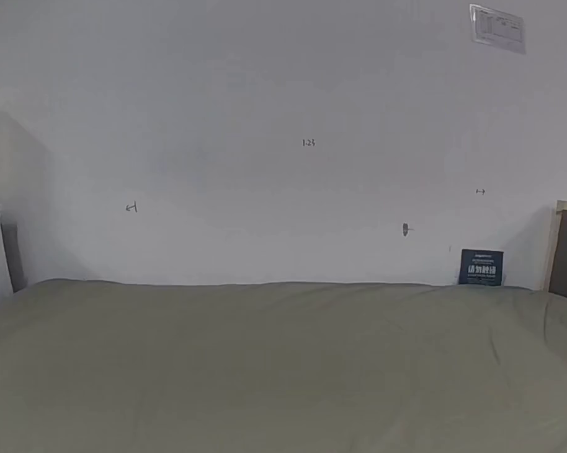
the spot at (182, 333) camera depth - 768 mm.
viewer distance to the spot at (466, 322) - 782 mm.
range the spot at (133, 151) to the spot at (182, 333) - 760 mm.
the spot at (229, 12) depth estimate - 1129 mm.
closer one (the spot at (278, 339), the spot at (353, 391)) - The spot at (353, 391).
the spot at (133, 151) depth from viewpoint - 1221 mm.
